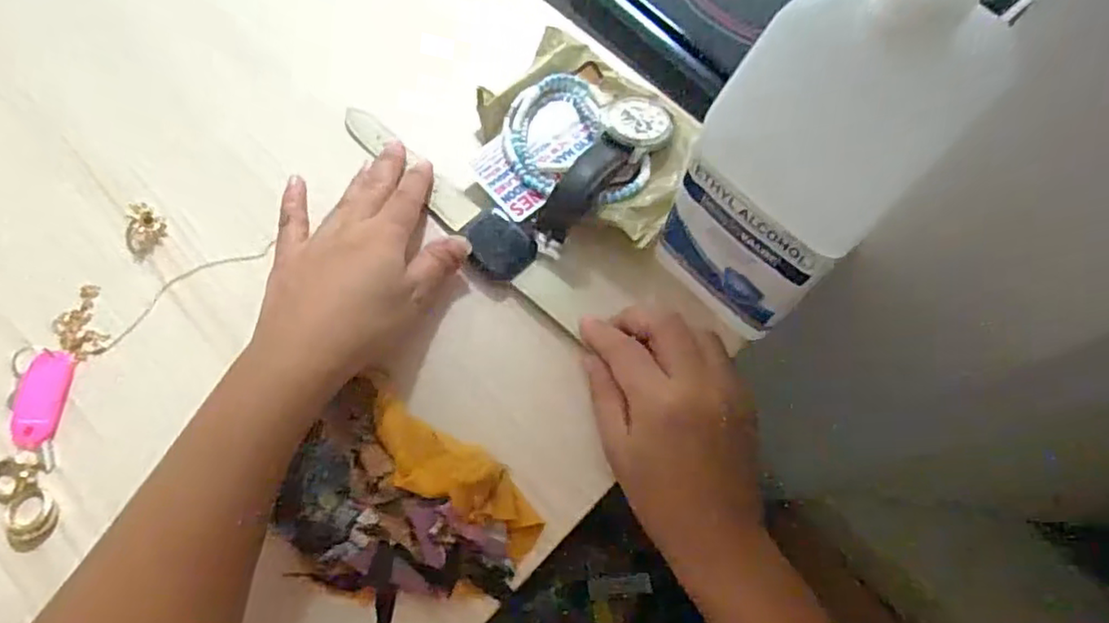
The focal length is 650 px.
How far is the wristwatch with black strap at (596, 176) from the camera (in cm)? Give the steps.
Opposite edges: (661, 106), (533, 238)
Real size ≈ 11.0 cm
Apparent size = sqrt((661 - 533)^2 + (238 - 106)^2) = 184 px
Depth = focal length * real size / apparent size = 650 * 11.0 / 184 = 38.9 cm
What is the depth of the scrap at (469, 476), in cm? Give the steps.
Opposite edges: (374, 419), (543, 529)
Real size ≈ 10.2 cm
Apparent size = sqrt((543 - 374)^2 + (529 - 419)^2) = 202 px
Depth = focal length * real size / apparent size = 650 * 10.2 / 202 = 32.8 cm
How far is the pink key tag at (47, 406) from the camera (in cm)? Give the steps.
Opposite edges: (55, 350), (23, 449)
Real size ≈ 5.4 cm
Apparent size = sqrt((55 - 23)^2 + (449 - 350)^2) = 104 px
Depth = focal length * real size / apparent size = 650 * 5.4 / 104 = 33.8 cm
